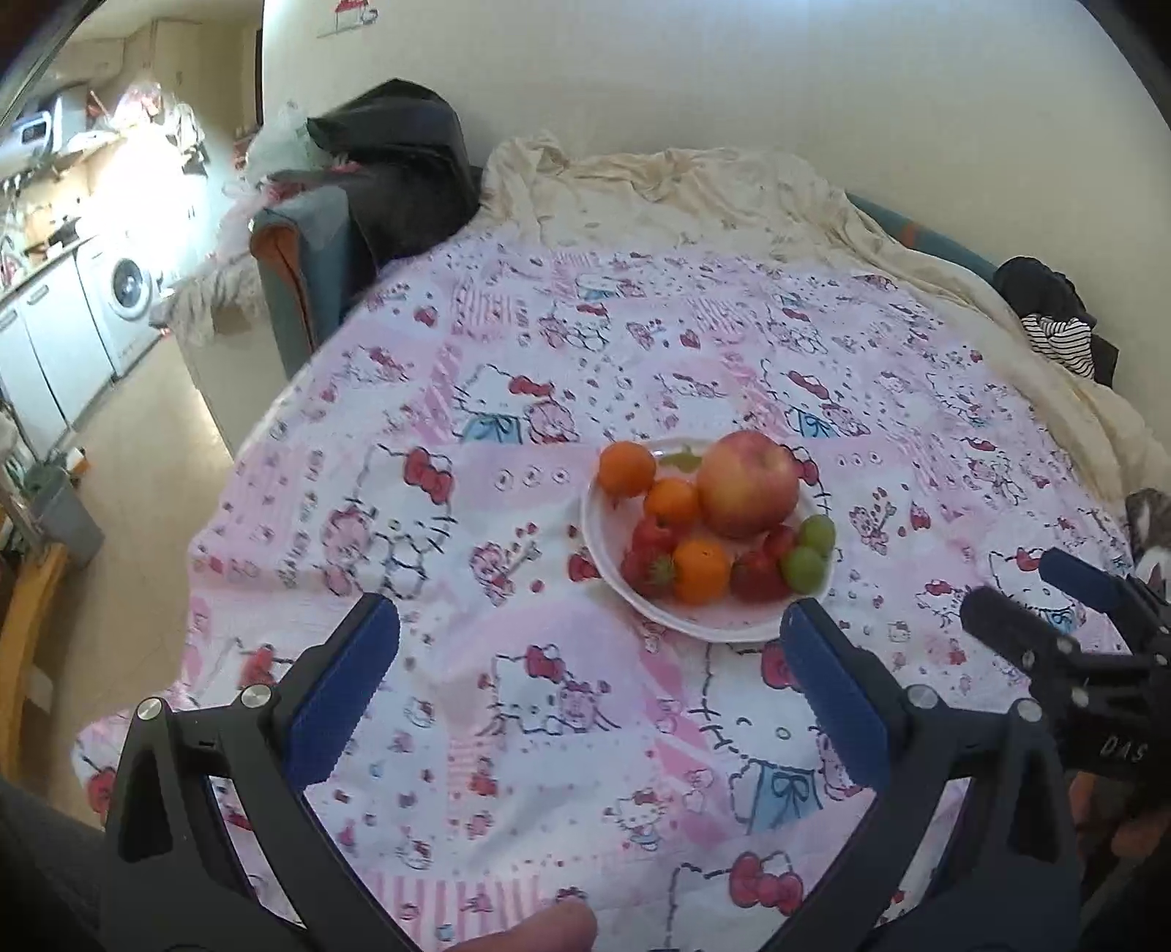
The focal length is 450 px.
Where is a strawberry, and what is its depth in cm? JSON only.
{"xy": [648, 570], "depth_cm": 28.0}
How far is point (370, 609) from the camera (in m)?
0.097
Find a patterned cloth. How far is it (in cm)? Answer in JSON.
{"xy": [547, 745], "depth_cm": 20.6}
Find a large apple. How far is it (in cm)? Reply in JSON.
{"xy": [746, 480], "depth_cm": 30.2}
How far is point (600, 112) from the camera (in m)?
1.180
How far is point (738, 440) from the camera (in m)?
0.323
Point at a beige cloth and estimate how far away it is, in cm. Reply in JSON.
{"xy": [762, 206], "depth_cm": 118.9}
